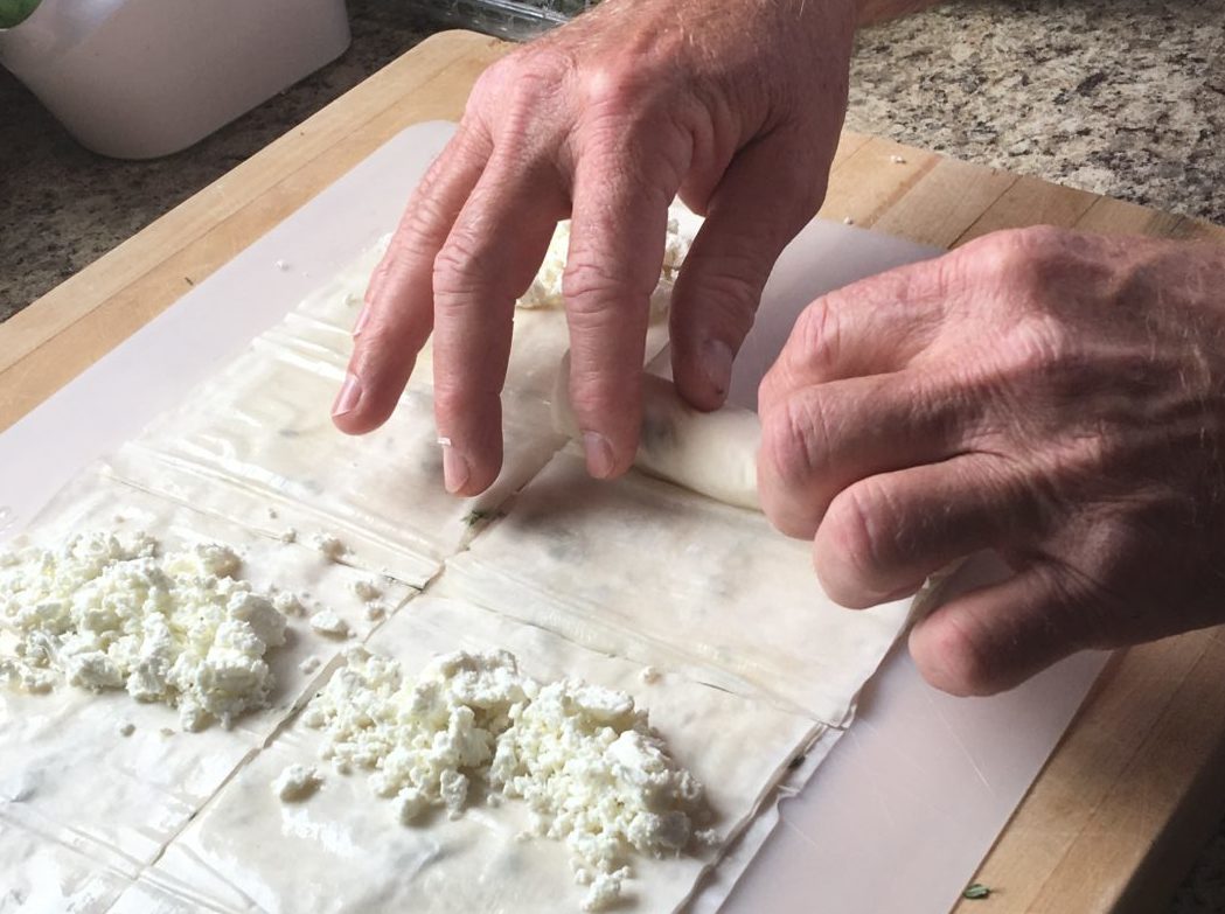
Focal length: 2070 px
length (the white cheese pile at column 514, row 755) - 9.1 centimeters
the rolled dough roll at column 684, row 441 to the white cheese pile at column 514, row 755 dist - 9.8 centimeters
